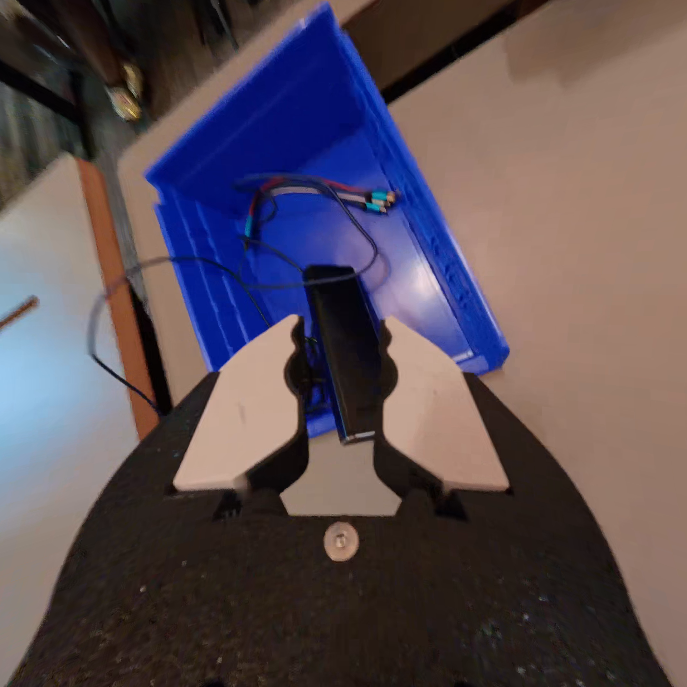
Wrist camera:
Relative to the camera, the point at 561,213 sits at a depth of 24.4 centimetres.
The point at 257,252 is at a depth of 35.2 centimetres.
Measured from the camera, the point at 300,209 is 33.1 centimetres away.
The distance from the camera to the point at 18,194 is 187.7 centimetres.
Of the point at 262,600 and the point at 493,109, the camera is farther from the point at 493,109.
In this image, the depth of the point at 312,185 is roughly 32.1 centimetres.
